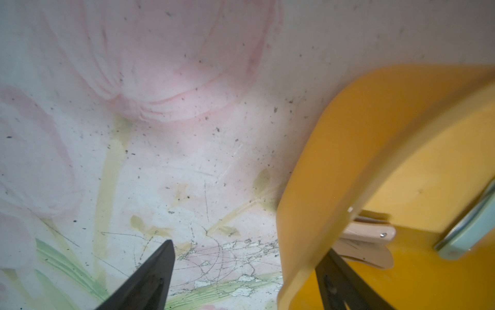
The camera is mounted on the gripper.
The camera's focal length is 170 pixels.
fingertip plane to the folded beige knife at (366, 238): 4.0 centimetres
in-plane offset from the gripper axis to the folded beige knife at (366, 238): 10.6 centimetres to the right / 4.3 centimetres down
